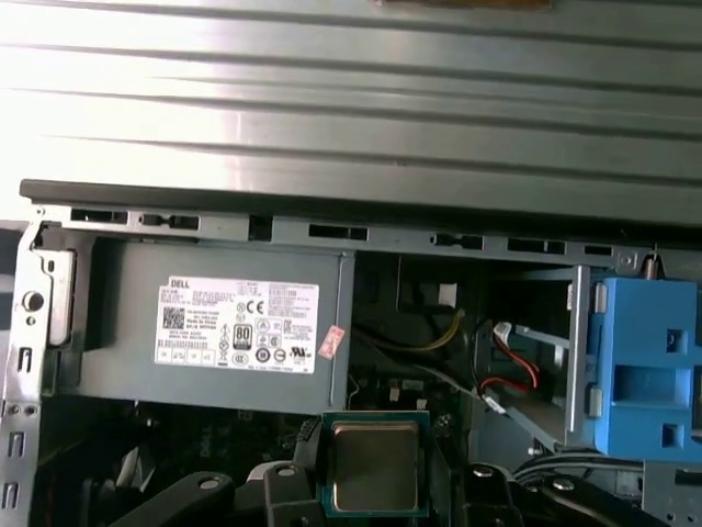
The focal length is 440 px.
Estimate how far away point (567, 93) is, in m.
0.369
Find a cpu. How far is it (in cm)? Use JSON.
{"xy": [377, 468], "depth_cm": 15.0}
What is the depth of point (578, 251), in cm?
20.1
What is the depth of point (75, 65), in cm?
37.7
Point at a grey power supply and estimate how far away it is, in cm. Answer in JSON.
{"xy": [208, 329], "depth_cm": 20.9}
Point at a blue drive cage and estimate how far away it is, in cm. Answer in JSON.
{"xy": [647, 372], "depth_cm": 19.9}
